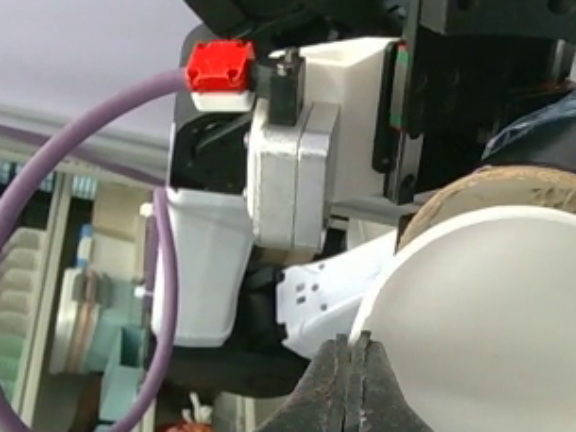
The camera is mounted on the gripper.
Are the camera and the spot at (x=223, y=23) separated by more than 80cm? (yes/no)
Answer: no
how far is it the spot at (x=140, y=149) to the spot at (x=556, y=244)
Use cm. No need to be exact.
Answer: 62
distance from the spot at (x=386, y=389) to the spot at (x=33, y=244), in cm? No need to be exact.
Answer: 269
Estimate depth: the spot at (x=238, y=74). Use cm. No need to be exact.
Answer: 23
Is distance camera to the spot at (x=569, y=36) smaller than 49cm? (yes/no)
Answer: yes
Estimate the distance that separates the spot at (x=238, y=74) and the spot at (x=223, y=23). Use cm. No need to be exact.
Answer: 11
